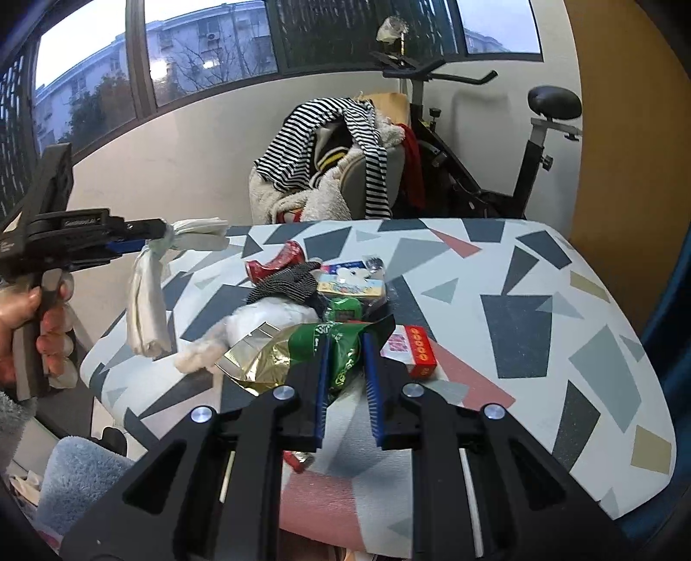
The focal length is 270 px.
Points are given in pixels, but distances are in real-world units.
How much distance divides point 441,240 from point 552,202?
83.5 centimetres

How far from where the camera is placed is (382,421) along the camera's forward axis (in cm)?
6.6

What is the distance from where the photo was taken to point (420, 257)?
17.56 inches

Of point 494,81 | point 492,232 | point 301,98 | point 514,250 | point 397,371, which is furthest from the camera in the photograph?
point 301,98

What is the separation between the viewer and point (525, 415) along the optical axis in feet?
0.617

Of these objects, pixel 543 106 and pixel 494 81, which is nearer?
pixel 543 106

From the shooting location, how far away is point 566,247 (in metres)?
0.398

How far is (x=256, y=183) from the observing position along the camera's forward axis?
100.1 cm

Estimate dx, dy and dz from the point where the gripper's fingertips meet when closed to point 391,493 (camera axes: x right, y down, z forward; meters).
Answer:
(0.037, 0.144, 0.035)

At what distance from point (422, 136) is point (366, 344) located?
3.859 ft

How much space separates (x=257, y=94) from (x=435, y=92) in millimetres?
914

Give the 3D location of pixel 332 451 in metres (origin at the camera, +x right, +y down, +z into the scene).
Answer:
(-0.012, 0.161, 0.207)

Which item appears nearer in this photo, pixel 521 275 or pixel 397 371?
pixel 397 371

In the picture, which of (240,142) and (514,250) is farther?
(240,142)

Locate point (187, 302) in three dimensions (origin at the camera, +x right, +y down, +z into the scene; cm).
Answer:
(-31.0, 5.0, 45.2)

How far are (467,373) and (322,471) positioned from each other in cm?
17.6

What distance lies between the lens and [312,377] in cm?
8.4

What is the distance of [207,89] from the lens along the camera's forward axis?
94.3 cm

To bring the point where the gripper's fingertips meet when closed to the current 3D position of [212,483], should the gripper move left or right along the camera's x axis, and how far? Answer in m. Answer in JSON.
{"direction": "left", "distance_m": 0.036}

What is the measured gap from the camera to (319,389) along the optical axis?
3.11 inches

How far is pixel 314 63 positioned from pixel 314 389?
1639mm

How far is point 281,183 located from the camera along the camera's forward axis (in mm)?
951

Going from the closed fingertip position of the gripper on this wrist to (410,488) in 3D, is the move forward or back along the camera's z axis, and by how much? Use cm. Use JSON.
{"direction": "forward", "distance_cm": 3.6}

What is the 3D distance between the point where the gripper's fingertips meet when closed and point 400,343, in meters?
0.144

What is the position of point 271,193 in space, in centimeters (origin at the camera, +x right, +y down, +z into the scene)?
(-29.0, -32.7, 97.6)

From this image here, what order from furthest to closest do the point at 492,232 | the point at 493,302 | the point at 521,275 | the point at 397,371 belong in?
the point at 492,232, the point at 521,275, the point at 493,302, the point at 397,371

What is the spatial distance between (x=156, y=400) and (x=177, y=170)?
1037 mm
